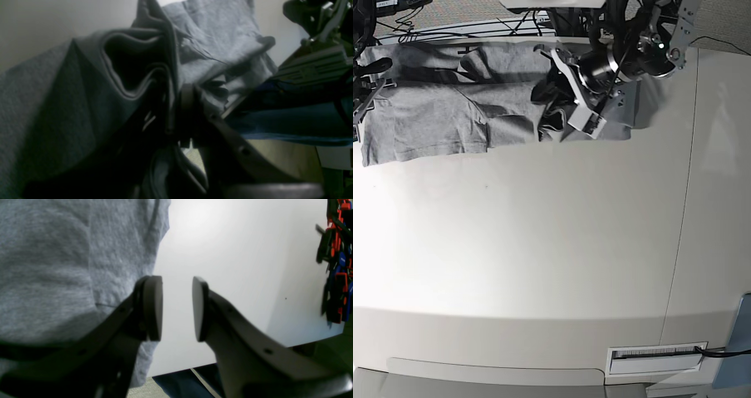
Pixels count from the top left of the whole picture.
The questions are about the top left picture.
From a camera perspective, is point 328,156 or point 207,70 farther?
point 328,156

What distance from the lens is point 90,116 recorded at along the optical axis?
0.484 feet

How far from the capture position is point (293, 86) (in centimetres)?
76.2

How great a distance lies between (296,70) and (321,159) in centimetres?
251.7

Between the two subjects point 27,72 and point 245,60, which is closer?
point 27,72

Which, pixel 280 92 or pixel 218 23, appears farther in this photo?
pixel 280 92

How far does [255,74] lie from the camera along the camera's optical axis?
0.307 metres

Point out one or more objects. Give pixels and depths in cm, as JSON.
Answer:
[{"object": "T-shirt", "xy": [55, 116], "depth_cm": 13.7}]

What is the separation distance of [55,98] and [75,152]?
0.175 ft

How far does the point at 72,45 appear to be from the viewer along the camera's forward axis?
15.1cm

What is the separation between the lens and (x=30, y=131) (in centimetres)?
12.8

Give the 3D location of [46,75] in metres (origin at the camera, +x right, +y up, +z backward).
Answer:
(-0.122, 0.023, -0.135)

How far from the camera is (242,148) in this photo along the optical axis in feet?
0.212

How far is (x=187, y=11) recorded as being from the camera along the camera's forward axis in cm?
23.8

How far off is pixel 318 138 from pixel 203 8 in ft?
2.659

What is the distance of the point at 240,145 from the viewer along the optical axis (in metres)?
0.065

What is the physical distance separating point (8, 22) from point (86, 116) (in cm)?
11.5

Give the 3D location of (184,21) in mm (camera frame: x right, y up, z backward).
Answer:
(8, 123, -232)
